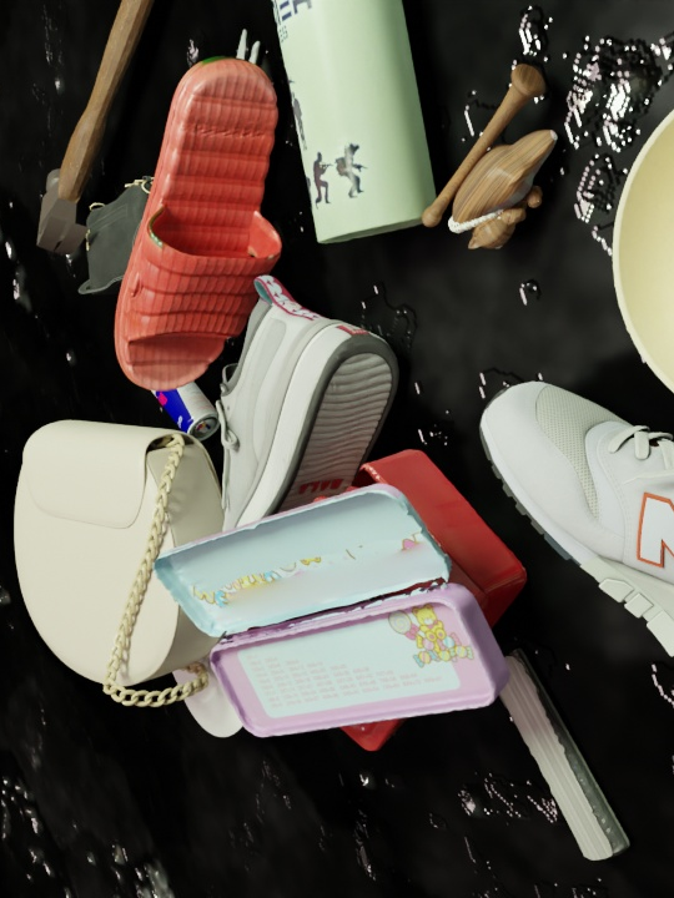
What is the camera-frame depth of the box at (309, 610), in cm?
70.8
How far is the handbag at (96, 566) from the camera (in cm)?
93.0
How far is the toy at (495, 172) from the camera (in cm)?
63.2
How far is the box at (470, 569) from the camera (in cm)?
76.2
